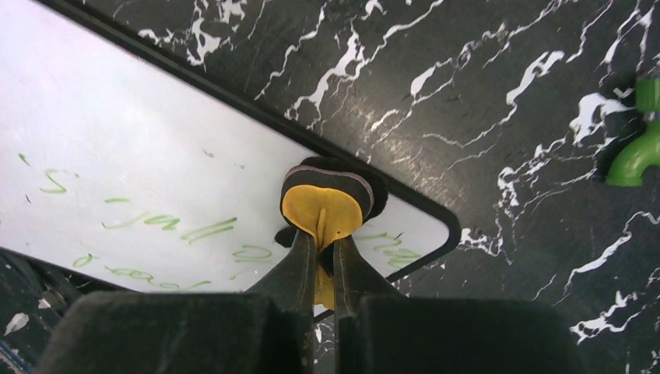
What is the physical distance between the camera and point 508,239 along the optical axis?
0.268 meters

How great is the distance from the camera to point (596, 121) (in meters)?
0.254

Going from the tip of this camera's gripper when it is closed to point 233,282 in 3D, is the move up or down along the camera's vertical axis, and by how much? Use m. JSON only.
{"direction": "down", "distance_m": 0.042}

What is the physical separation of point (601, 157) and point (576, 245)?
0.071 meters

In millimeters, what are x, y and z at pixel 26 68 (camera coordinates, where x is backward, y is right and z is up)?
(-115, -105, 42)

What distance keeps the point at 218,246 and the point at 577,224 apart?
26.7 centimetres

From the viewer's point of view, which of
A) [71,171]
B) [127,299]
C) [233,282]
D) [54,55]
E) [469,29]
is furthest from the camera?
[469,29]

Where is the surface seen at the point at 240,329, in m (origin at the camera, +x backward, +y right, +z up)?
(-0.033, -0.009, -0.014)

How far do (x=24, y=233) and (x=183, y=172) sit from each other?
13.8 centimetres

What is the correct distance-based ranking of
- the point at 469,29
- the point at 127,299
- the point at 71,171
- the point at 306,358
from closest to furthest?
the point at 127,299, the point at 306,358, the point at 71,171, the point at 469,29

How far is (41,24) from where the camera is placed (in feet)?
0.338

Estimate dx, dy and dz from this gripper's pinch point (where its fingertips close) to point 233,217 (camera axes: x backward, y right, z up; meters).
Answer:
(-0.015, -0.039, 0.004)

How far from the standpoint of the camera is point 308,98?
26.9 cm

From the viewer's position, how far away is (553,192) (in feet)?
0.858

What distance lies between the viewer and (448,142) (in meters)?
0.264

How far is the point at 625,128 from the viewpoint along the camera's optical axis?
0.827ft

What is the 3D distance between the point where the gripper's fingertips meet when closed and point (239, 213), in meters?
0.038

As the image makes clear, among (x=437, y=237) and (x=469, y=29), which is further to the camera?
(x=469, y=29)

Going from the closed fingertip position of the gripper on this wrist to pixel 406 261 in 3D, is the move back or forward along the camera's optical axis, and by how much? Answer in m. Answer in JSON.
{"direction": "forward", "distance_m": 0.026}

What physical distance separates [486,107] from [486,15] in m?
0.068

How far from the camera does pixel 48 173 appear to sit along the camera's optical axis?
155mm

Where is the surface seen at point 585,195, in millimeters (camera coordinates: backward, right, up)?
(-260, 198, -4)

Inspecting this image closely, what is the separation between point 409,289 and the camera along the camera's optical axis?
278mm

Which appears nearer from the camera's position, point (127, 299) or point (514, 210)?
point (127, 299)

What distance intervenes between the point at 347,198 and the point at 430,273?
187 millimetres

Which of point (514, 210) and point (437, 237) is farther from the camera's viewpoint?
point (514, 210)

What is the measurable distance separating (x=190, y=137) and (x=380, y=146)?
0.168m
